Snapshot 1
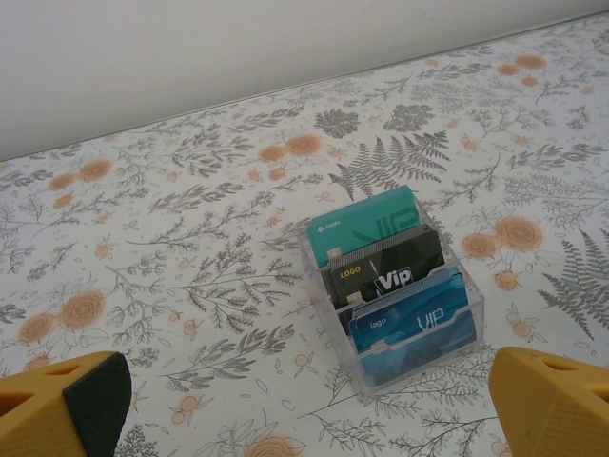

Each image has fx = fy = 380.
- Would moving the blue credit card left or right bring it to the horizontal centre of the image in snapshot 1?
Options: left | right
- left
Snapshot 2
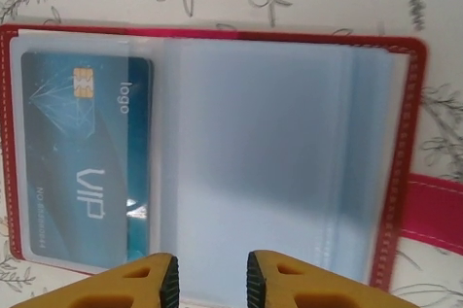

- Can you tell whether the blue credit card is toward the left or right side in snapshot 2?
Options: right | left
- left
